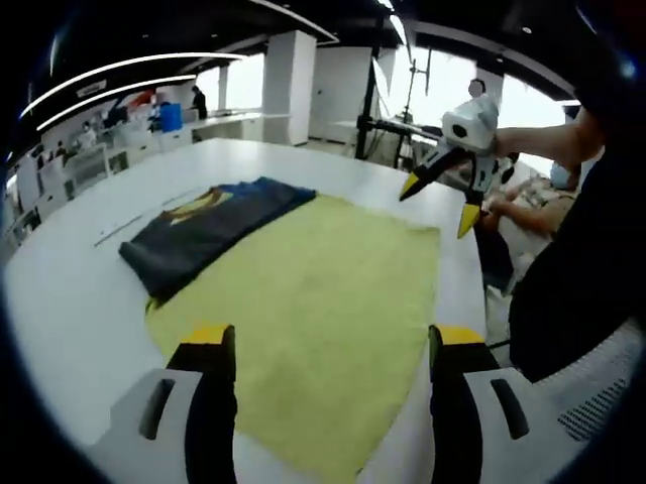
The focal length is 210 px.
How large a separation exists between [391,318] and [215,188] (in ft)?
1.330

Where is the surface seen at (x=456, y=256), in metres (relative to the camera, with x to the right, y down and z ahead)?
(0.192, 0.029, 0.288)

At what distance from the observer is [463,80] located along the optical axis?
8.818 feet

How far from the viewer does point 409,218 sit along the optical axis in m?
0.371

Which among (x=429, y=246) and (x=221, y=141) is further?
(x=221, y=141)

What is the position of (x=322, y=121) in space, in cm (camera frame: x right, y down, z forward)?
(-21.6, -275.7, 455.6)

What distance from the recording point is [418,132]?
0.659 metres

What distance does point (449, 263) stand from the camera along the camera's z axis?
10.78 inches

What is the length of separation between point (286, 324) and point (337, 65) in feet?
17.739

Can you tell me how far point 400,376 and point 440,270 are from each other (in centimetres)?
16.3

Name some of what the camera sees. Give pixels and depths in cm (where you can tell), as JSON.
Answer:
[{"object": "white bench", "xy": [71, 303]}, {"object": "folded dark T-shirt", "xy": [207, 229], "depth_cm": 27.4}]

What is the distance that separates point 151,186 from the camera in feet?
1.351

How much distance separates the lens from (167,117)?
1.562 m

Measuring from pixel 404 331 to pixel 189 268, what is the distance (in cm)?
23.9

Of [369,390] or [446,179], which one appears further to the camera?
[446,179]

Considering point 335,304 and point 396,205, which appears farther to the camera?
point 396,205

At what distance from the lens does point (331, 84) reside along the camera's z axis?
4.040 meters

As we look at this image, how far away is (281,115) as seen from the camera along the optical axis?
11.047 feet
